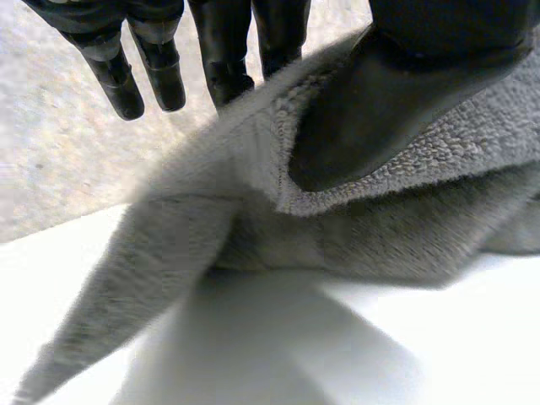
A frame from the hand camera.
How far away from the viewer does pixel [24, 112] sit? (Unit: inches) Return JSON.
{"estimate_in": 20}
What's the depth to pixel [28, 74]? (Unit: inches) Return JSON.
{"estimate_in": 20}
Looking at this photo, what's the depth of pixel [13, 223]? (Unit: inches) Return JSON.
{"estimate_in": 20}
the depth at pixel [172, 130]? (Unit: inches) Return JSON.
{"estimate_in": 24}
So how far away from us is pixel [57, 58] in this picture? (Unit: inches) Return JSON.
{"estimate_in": 20}
Pixel [16, 39] is less than 9 inches from camera, true? Return JSON.
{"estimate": false}
Quick one: depth of pixel [18, 245]? (Unit: inches) Return JSON.
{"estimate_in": 19}
